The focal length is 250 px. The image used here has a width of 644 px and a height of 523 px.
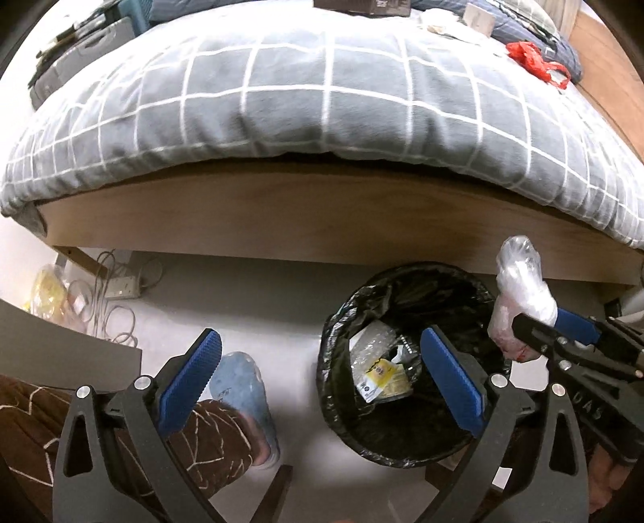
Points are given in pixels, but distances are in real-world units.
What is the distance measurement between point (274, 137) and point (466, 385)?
154mm

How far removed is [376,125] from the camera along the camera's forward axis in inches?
4.75

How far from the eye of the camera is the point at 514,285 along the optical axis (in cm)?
12.1

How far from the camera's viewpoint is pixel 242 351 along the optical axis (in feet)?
1.718

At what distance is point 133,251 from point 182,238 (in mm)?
521

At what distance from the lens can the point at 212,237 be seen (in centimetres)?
29.3

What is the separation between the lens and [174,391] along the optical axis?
0.064m

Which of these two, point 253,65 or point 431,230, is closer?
point 253,65

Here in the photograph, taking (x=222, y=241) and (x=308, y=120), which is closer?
(x=308, y=120)

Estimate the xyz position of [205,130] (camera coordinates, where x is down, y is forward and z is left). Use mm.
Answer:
(-86, 131, 74)

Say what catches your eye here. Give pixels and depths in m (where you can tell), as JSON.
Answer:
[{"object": "light blue slipper", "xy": [246, 394], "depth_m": 0.433}, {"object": "grey quilt", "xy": [322, 97], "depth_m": 0.114}, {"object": "pale floor", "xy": [242, 298], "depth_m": 0.573}, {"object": "power strip", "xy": [121, 286], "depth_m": 0.555}, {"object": "red bag", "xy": [535, 60]}]

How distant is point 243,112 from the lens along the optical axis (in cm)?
12.2

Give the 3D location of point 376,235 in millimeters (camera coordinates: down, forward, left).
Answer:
(-31, 262, -62)

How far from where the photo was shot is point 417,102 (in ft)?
0.369

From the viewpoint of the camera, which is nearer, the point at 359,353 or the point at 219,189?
the point at 219,189

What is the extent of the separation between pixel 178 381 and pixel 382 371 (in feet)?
1.455

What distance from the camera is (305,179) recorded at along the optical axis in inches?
7.58

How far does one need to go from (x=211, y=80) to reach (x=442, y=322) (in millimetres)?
454
